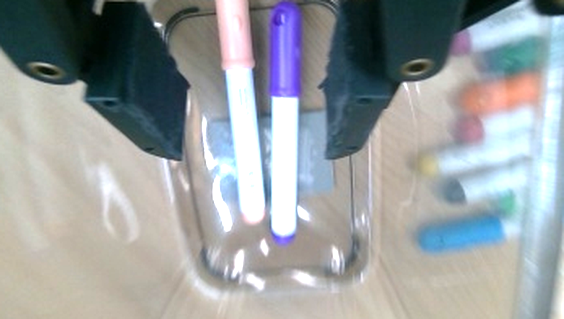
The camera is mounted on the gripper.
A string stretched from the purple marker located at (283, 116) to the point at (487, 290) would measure 18 cm.
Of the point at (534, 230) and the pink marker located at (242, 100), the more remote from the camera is the pink marker located at (242, 100).
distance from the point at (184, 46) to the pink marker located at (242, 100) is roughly 5 cm
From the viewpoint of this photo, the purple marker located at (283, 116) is 19 cm away.
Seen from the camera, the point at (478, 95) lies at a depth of 20 cm.
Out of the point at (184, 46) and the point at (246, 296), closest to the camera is the point at (184, 46).
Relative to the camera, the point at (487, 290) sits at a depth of 24 cm.
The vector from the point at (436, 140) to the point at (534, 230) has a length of 13 cm.
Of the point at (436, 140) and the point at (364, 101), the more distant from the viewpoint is the point at (436, 140).
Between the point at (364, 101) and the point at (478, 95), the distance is 15 cm.
